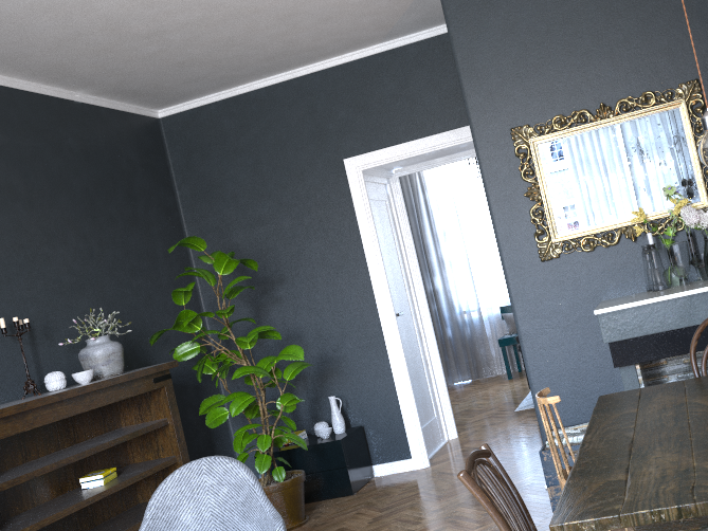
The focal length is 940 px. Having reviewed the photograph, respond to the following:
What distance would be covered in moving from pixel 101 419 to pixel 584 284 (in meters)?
2.93

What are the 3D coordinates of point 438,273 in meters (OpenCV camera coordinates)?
(1.02, 0.10, 11.27)

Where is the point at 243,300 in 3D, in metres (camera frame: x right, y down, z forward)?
(-0.81, 0.26, 7.08)

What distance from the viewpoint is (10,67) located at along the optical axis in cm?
546

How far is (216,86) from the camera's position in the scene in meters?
6.85

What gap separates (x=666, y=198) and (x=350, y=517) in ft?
8.70

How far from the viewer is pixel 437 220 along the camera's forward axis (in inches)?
443

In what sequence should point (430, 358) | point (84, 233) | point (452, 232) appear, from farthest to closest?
point (452, 232) > point (430, 358) > point (84, 233)

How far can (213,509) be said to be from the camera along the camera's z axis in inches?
147

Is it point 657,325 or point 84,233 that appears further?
point 84,233

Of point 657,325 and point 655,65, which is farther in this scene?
point 655,65

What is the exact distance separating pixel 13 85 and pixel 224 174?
5.86ft

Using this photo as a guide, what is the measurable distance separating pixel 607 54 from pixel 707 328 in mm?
1634

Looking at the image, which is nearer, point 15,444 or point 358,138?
point 15,444

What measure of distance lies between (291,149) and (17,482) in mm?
3285

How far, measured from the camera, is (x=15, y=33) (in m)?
4.94

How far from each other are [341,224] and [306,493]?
74.8 inches

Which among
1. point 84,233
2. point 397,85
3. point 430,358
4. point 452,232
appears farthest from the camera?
point 452,232

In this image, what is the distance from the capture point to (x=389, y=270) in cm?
714

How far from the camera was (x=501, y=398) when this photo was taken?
360 inches

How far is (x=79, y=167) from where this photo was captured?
6.13 m

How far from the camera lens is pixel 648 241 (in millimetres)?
5036

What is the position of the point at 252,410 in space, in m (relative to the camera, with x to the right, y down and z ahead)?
(-0.64, 0.92, 5.99)
